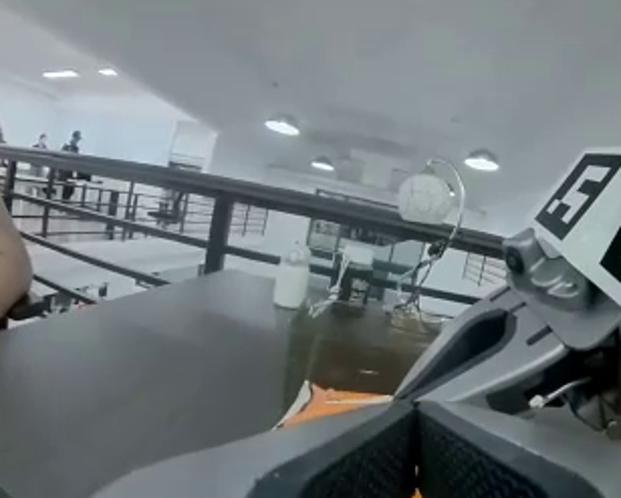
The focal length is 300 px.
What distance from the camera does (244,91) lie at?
17.167 feet

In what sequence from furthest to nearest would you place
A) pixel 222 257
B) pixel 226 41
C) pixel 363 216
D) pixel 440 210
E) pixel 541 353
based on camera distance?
pixel 226 41 > pixel 222 257 > pixel 363 216 > pixel 440 210 > pixel 541 353

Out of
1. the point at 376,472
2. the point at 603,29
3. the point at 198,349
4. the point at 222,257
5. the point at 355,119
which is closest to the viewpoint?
the point at 376,472

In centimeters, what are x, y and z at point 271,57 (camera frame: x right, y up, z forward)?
(-71.2, 276.0, 422.5)

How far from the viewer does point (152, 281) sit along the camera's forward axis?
1191 mm

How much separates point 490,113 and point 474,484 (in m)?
4.79

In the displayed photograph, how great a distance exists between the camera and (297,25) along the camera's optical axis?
11.361 feet

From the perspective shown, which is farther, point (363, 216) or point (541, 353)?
point (363, 216)

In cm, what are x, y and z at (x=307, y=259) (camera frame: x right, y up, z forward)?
(-0.7, -2.1, 66.7)

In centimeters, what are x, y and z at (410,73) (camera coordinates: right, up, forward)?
(118.3, 236.4, 358.4)

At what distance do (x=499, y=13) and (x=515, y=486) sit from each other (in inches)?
144.17

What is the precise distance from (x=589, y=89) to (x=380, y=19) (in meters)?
2.68

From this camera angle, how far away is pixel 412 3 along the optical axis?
2573 millimetres

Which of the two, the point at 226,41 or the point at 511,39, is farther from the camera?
the point at 226,41

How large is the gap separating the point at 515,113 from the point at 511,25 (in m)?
1.52

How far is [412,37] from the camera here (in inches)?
118.47

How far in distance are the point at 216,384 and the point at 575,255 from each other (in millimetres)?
369

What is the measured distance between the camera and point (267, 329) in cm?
53.7

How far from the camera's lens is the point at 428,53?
123.71 inches

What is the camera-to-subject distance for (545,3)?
1.80m

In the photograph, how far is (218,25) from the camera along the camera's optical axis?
379.9cm

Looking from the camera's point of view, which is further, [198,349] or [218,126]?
[218,126]

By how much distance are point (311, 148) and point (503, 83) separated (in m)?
3.74
